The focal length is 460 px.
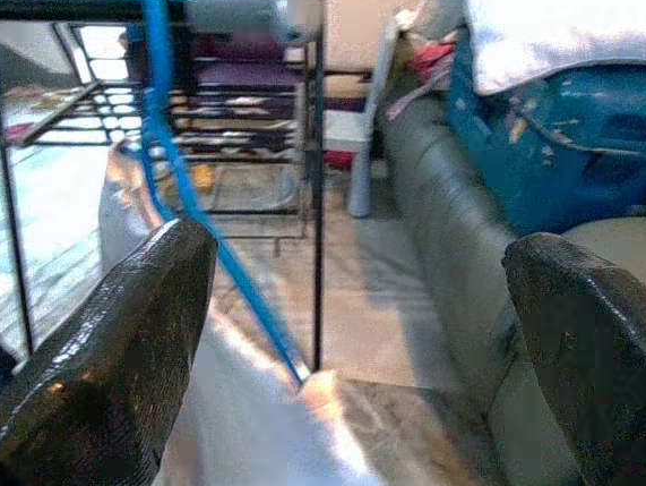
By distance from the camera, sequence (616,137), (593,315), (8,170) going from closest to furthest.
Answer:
(593,315) < (616,137) < (8,170)

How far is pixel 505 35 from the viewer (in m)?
0.670

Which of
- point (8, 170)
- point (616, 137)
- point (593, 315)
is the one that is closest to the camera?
point (593, 315)

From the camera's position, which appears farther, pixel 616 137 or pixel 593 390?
pixel 616 137

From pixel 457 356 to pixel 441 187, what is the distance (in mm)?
366

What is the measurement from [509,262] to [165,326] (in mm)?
75

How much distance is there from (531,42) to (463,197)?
0.343 m

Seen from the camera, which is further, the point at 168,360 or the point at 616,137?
the point at 616,137

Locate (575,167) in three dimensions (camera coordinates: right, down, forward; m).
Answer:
(0.361, -0.108, 0.649)

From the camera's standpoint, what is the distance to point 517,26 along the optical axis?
0.657 metres

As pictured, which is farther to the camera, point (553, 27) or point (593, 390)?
point (553, 27)

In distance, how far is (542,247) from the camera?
92 millimetres

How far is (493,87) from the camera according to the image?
69.6cm

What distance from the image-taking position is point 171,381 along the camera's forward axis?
0.077 meters

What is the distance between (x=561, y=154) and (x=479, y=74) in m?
0.177

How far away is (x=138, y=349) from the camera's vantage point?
0.214 ft

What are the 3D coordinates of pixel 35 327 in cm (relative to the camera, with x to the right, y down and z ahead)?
(-75.0, 22.1, 118.9)

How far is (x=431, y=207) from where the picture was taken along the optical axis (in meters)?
1.035

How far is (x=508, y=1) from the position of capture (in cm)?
67.3

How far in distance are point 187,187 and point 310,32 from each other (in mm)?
105

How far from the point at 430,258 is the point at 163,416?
3.416ft

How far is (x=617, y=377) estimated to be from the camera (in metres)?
0.067

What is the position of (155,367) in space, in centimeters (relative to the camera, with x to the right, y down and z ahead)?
(-2.6, 1.9, 7.1)
